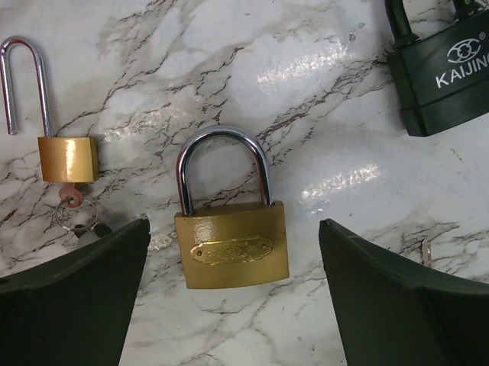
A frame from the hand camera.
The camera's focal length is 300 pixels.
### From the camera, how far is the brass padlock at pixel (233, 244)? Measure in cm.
18.0 cm

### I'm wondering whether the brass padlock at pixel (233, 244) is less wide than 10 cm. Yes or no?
yes

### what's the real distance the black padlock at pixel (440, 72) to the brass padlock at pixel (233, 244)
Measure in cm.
14.4 cm

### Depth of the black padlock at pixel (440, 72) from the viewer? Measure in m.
0.149 m

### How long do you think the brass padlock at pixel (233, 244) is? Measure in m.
0.099 m

